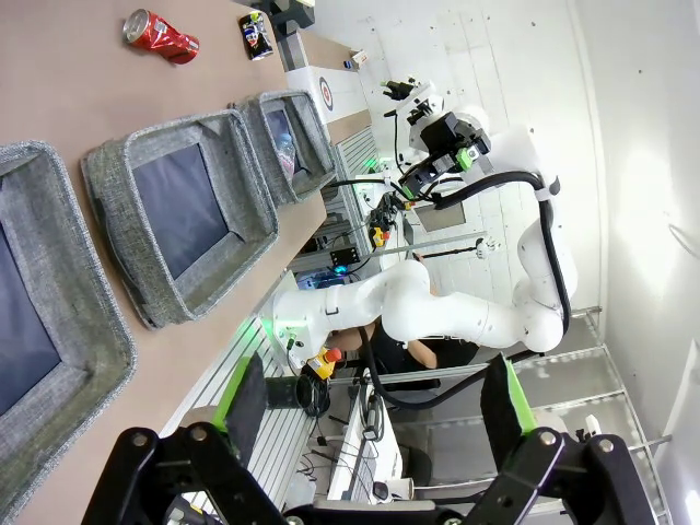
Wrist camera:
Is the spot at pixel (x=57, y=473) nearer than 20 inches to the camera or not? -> Yes.
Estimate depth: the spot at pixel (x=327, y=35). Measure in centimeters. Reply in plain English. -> From the viewpoint of this photo, the spot at pixel (x=327, y=35) is 309 centimeters away.
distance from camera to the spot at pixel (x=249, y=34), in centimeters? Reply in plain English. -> The camera is separated from the spot at pixel (x=249, y=34) by 75 centimeters.
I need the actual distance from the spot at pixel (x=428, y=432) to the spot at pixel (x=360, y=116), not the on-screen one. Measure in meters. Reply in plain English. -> A straight line from the spot at pixel (x=428, y=432) to the spot at pixel (x=360, y=116) would be 2.54 meters long.
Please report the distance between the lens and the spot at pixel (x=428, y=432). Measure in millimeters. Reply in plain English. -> In this image, the depth of the spot at pixel (x=428, y=432) is roughly 3139 millimeters.
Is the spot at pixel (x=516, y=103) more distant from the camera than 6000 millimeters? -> No.
